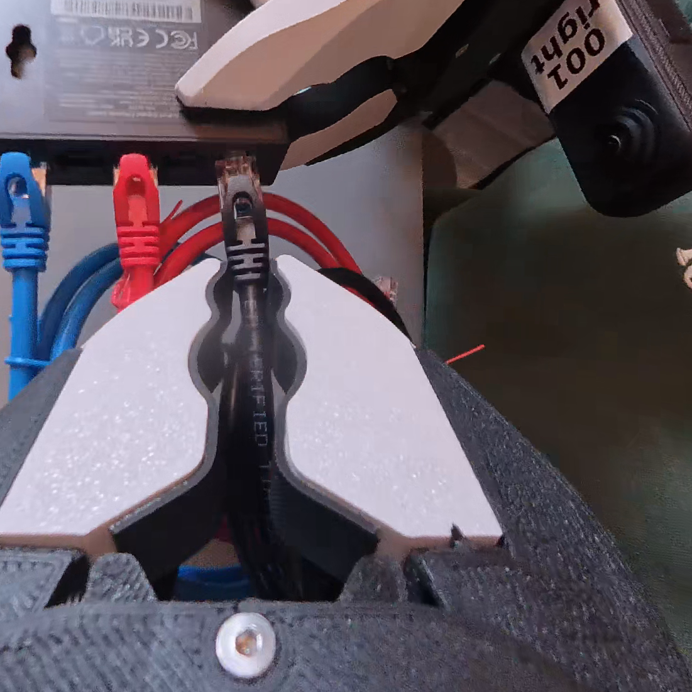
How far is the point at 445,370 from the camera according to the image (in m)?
0.096

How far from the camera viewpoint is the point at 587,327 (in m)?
0.263

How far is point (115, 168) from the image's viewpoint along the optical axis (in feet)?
0.401

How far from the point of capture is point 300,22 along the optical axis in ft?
0.381

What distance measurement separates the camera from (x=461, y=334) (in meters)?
0.300

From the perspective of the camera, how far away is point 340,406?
0.085m

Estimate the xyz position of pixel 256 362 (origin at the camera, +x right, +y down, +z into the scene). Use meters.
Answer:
(-0.023, 0.004, 0.123)

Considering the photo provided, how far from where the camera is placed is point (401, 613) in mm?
58

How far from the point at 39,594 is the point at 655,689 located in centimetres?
6.5

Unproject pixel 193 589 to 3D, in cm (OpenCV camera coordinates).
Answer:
(-4.1, 6.4, 13.5)

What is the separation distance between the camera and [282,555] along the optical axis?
0.403ft

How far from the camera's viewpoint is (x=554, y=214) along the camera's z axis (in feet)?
0.945

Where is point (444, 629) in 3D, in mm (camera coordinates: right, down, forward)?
(9, 28, 57)
